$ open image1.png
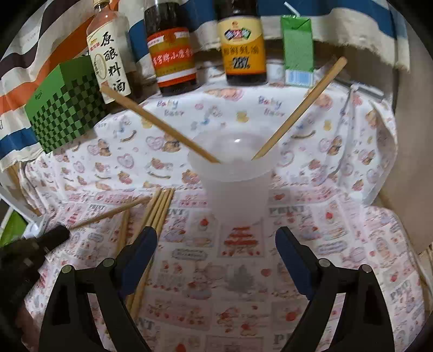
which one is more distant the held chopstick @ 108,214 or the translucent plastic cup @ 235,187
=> held chopstick
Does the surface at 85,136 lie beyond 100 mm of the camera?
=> Yes.
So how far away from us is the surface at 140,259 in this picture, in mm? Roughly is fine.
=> 79
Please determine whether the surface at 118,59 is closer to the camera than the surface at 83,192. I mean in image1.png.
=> Yes.
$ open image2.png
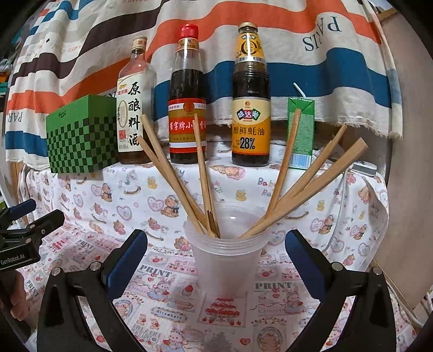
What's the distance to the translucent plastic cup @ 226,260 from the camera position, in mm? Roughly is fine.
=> 145
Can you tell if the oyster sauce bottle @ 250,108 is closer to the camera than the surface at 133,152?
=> Yes.
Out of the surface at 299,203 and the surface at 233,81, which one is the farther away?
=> surface at 233,81
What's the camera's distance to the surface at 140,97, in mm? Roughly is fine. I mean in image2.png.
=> 228
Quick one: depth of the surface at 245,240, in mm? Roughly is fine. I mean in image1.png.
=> 192
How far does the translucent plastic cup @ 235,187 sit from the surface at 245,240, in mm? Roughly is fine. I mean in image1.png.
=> 79
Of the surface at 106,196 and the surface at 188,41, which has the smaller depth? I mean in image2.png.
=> surface at 188,41
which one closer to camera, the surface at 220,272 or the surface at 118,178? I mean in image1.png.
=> surface at 220,272
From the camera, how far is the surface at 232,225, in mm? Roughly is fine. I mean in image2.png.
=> 222
